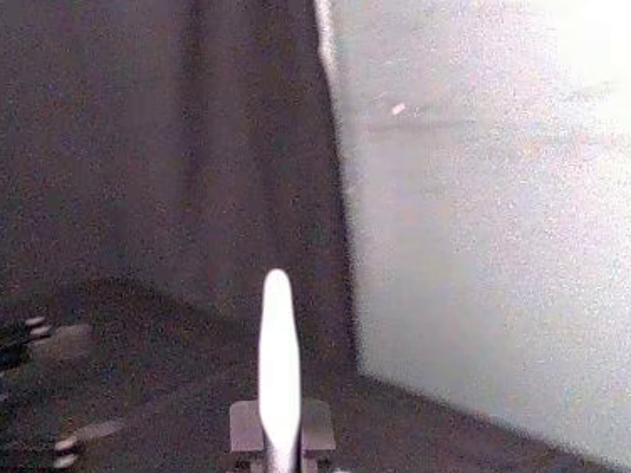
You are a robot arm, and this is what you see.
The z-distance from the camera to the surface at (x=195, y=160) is 33.6 inches.
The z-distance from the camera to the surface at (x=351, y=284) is 36.7 inches.
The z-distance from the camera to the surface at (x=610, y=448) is 30.6 inches.
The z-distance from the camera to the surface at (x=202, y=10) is 31.6 inches.
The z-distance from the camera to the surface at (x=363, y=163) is 35.2 inches.
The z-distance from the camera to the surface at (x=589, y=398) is 30.5 inches.
